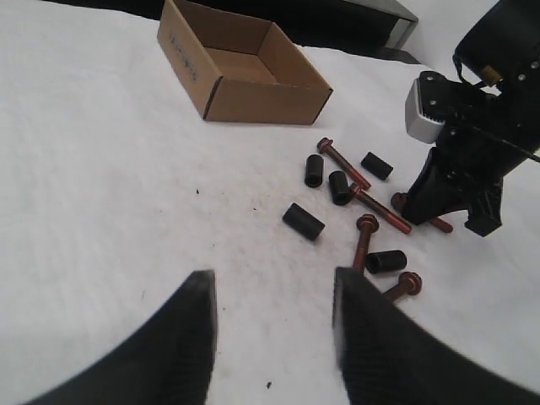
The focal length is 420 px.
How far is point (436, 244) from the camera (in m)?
0.421
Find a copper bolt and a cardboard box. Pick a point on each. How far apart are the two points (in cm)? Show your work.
Copper bolt: at (325, 147), depth ≈ 45.0 cm
Cardboard box: at (267, 84), depth ≈ 41.2 cm
Offset in the image plane ≈ 8.6 cm
Depth offset = 45.0 - 41.2 = 3.8 cm
Total distance = √(offset in the image plane² + depth offset²) = √(8.6² + 3.8²) = 9.4 cm
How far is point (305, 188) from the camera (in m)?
0.400
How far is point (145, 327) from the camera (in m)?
0.086
